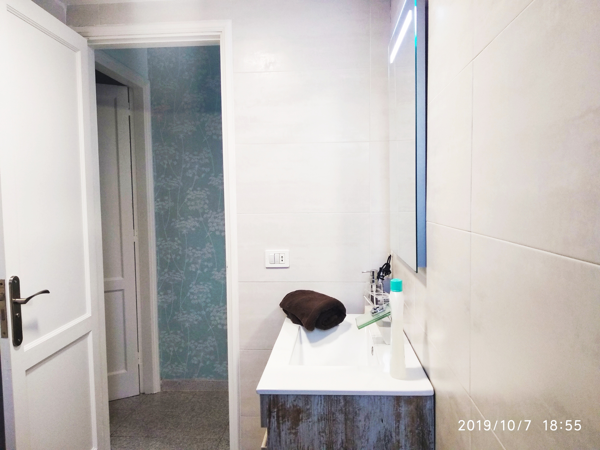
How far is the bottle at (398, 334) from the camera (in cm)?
125.2
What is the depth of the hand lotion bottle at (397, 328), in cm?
125.2
